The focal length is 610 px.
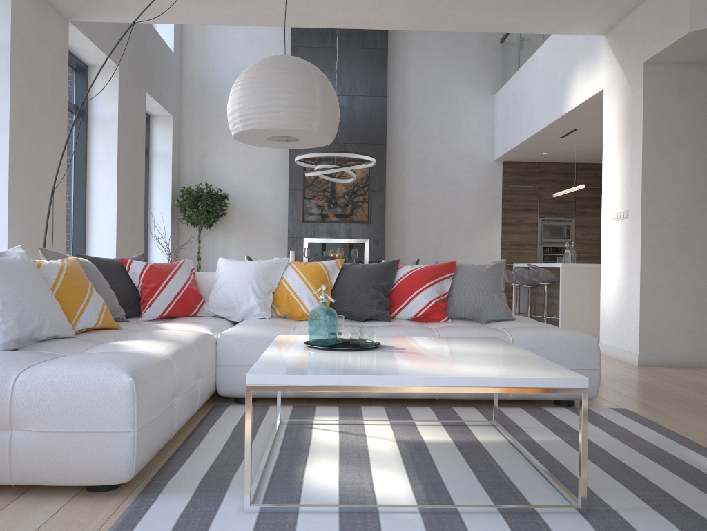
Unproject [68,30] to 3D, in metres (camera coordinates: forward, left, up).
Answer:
(5.64, 2.62, 2.16)

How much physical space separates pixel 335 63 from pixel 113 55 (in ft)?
12.0

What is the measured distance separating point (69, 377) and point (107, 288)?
1.59 m

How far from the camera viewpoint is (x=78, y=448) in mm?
2013

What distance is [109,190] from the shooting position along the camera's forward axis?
6941mm

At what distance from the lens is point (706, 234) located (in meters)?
5.06

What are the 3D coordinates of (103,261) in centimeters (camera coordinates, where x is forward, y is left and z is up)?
(395, 161, 3)

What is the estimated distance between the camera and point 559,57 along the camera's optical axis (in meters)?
6.96

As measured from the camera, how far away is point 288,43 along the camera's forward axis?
32.0 feet

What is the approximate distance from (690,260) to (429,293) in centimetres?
252

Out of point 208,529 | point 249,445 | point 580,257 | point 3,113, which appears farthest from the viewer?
point 580,257

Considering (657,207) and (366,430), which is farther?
(657,207)

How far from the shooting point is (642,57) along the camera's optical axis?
506 centimetres

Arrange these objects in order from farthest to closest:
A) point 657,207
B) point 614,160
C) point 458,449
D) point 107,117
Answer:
point 107,117 > point 614,160 > point 657,207 > point 458,449

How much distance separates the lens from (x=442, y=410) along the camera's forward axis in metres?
3.33

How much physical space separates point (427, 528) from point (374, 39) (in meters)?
8.75

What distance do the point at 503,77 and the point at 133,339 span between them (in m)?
8.32

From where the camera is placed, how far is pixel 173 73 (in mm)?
9261

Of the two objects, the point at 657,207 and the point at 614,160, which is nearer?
the point at 657,207

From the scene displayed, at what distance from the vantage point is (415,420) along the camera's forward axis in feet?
10.2

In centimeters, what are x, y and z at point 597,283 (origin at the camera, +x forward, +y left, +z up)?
(682, -272, -20)

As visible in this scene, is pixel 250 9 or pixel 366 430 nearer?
pixel 366 430

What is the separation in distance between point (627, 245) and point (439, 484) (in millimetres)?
3819
